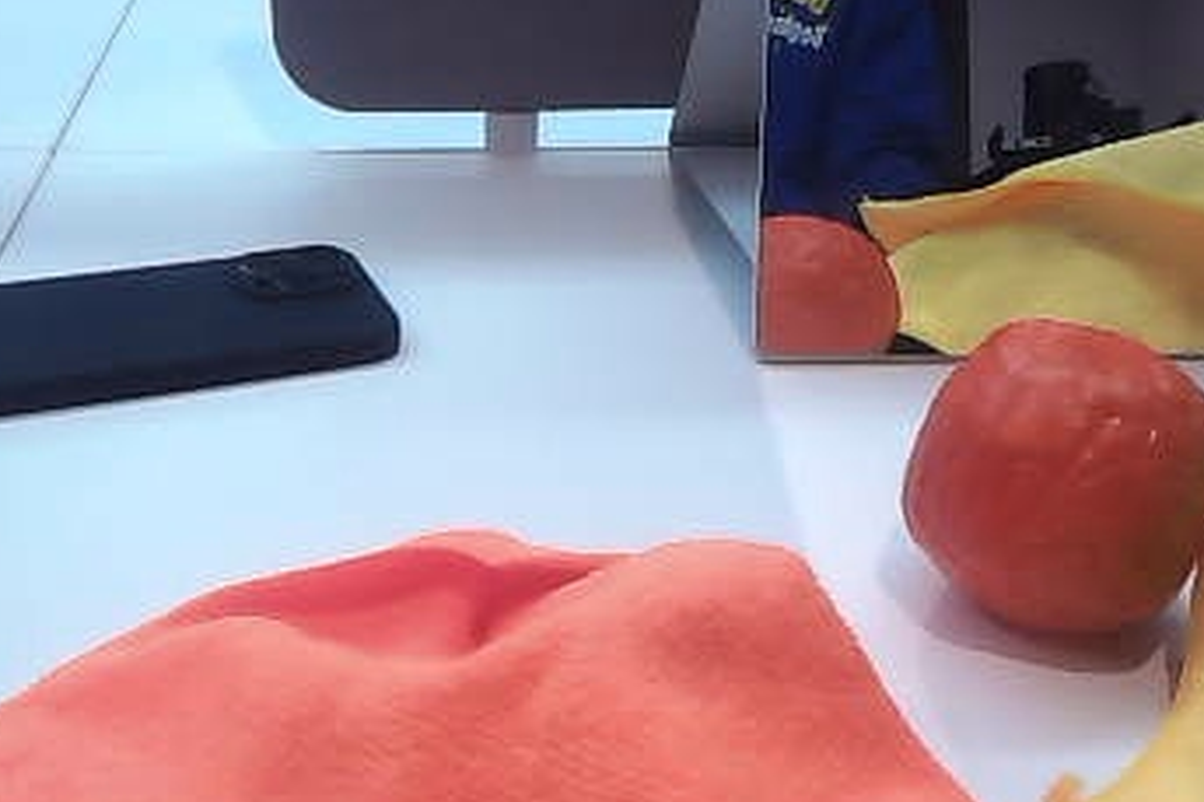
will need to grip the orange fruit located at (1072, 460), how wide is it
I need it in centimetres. 6.6 centimetres.
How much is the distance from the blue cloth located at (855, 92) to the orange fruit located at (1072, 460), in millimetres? 191 millimetres.
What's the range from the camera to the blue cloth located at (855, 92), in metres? 0.499 metres.
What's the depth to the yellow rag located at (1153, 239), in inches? 20.2 inches.
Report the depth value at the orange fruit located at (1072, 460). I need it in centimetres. 34.8 centimetres.
